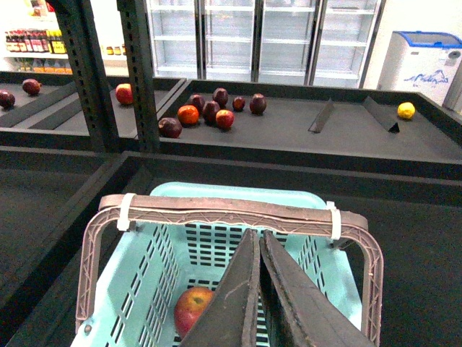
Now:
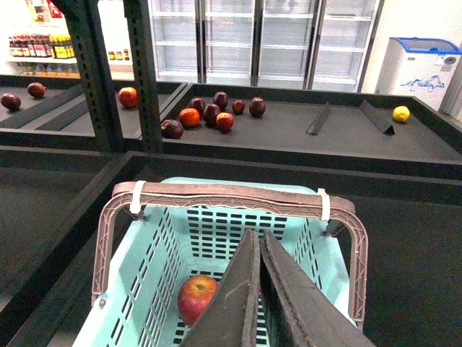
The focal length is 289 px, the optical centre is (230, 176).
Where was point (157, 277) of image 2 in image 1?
[152, 291]
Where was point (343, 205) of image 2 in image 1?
[355, 221]
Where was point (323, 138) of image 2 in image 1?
[326, 136]
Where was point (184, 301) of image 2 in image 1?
[181, 316]
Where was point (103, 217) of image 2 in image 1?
[88, 235]
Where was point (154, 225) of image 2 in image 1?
[148, 236]
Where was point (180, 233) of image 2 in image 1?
[177, 241]
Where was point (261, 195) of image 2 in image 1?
[264, 210]
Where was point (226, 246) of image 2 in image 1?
[225, 254]
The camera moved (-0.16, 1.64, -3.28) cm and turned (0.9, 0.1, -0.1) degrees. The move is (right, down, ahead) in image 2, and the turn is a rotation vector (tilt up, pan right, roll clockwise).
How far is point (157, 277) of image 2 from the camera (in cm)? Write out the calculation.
Same point in image 1: (152, 291)
Lens distortion: small
Corrected for the turn = (152, 291) rotated by (-0.9, -0.1, 0.1) degrees = (151, 296)
Disparity in y = 296 - 277 = 19 px
Pixels from centre = 296 - 176 = 120 px
Depth = (focal length * move down - pixels from centre * move ahead) / disparity = (289 * 1.64 - 120 * (-3.28)) / 19 = (473.96 - (-393.6)) / 19 = 867.56 / 19 = 45.7 cm
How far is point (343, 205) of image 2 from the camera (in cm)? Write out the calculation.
Same point in image 1: (355, 221)
Lens distortion: small
Corrected for the turn = (355, 221) rotated by (-0.9, -0.1, 0.1) degrees = (355, 226)
Disparity in y = 226 - 205 = 21 px
Pixels from centre = 226 - 176 = 50 px
Depth = (focal length * move down - pixels from centre * move ahead) / disparity = (289 * 1.64 - 50 * (-3.28)) / 21 = (473.96 - (-164)) / 21 = 637.96 / 21 = 30.4 cm
